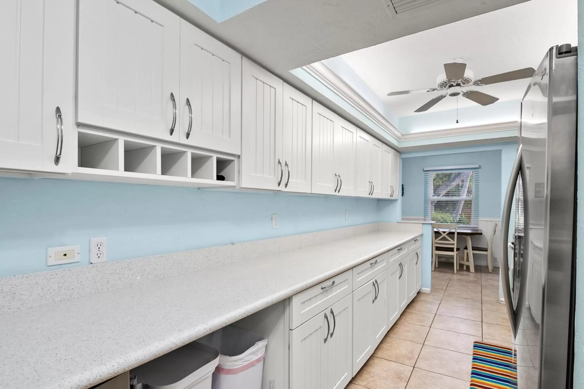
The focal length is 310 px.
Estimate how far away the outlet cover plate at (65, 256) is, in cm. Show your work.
Opposite edges: (46, 256), (79, 253)
Physical size: about 13.6 cm
Size in pixels = sqrt((79 - 46)^2 + (256 - 253)^2) = 33 px
Depth = focal length * physical size / size in pixels = 310 * 13.6 / 33 = 127.8 cm
